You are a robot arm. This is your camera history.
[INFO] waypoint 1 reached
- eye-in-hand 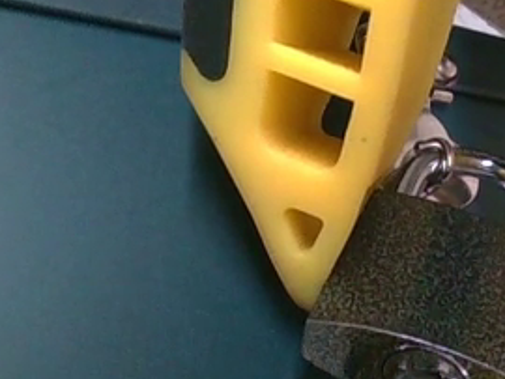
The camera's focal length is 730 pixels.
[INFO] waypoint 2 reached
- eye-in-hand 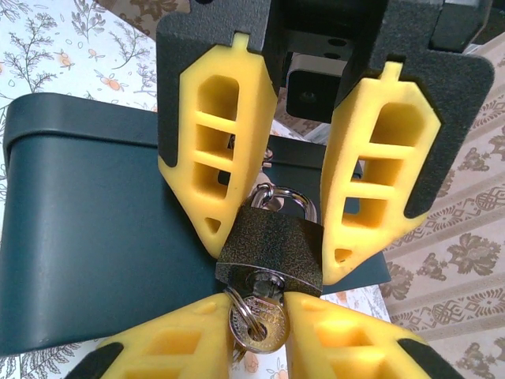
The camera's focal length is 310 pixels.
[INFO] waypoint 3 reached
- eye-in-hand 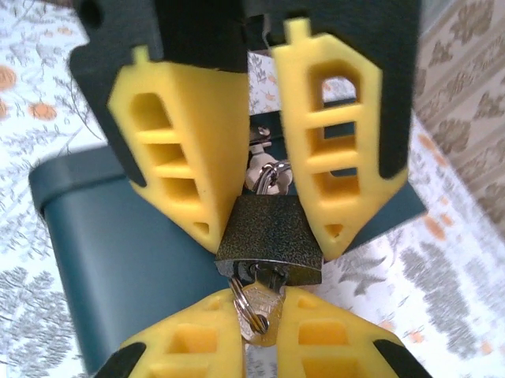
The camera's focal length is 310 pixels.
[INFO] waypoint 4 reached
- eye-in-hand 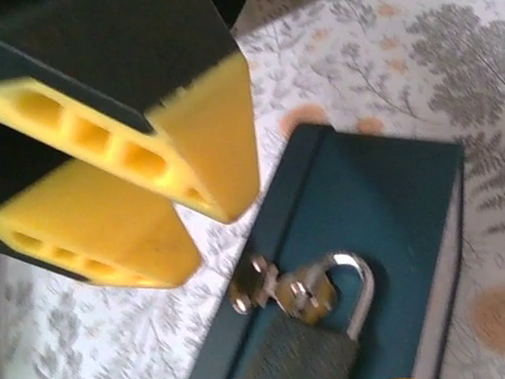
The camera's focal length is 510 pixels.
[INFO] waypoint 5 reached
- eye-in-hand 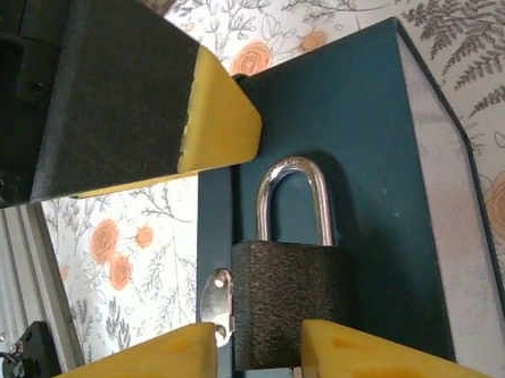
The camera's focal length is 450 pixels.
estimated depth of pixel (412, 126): 117 mm
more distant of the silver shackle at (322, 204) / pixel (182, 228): pixel (182, 228)
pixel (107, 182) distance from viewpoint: 109 mm
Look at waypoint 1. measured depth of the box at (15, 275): 96 mm
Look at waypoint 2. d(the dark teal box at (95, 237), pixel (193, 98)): 53 mm
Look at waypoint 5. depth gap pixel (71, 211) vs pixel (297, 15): 125 mm
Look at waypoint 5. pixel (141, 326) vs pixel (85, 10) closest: pixel (85, 10)
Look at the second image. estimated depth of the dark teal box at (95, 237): 94 mm
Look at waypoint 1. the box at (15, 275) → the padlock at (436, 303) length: 51 mm
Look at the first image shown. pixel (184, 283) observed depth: 104 mm
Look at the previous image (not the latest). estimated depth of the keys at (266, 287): 186 mm
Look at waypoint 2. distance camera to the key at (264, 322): 81 mm
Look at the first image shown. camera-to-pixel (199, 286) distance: 105 mm
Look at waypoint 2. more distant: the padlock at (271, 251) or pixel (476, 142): pixel (476, 142)
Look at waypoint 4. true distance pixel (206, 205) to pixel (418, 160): 108 mm
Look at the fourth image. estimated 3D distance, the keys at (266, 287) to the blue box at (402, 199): 62 mm
